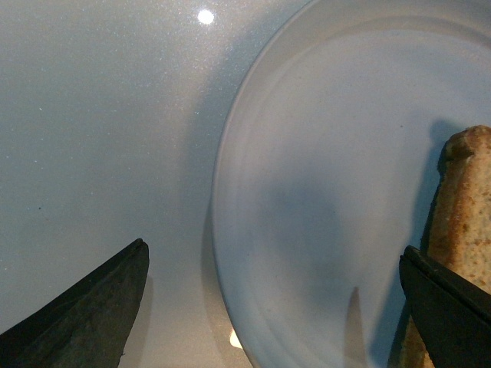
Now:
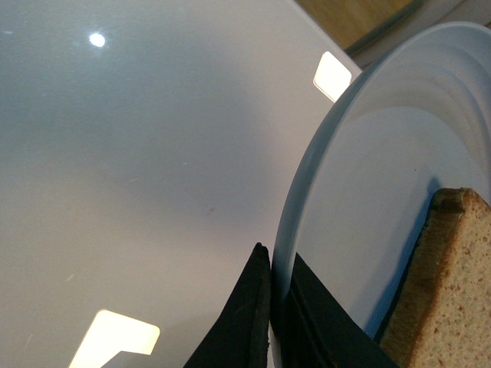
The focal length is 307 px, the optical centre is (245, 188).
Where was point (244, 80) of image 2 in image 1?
out of view
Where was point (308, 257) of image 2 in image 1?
moved
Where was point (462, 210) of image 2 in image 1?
moved
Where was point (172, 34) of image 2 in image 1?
out of view
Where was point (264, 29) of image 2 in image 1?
out of view
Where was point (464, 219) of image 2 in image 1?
moved
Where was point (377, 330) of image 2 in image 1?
moved
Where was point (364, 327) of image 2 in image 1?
moved
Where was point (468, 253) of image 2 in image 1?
moved
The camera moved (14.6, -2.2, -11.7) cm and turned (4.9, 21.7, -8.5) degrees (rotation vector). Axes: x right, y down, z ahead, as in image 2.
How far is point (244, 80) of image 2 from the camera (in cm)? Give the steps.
In image 1: out of view, so can't triangulate
Depth by eye ≈ 38.9 cm
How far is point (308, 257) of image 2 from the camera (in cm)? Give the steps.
In image 1: it moved, so can't triangulate
Depth by eye ≈ 11.4 cm
